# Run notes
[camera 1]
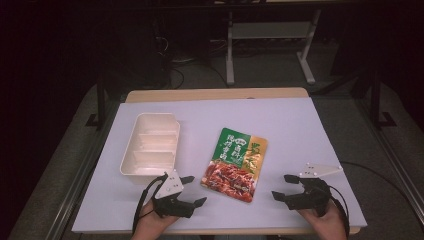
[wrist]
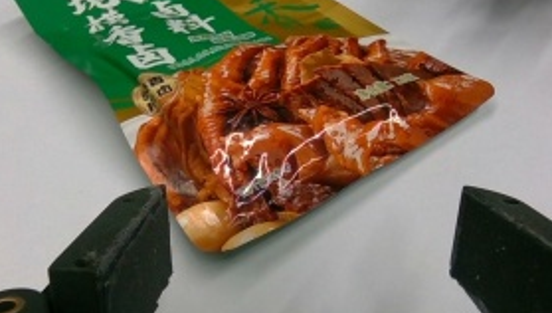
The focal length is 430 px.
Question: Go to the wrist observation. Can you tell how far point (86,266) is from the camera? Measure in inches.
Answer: 2.6 inches.

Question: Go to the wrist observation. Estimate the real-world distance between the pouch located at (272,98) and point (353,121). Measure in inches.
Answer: 1.5 inches.

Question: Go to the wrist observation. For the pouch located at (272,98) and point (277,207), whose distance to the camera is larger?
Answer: The pouch located at (272,98).

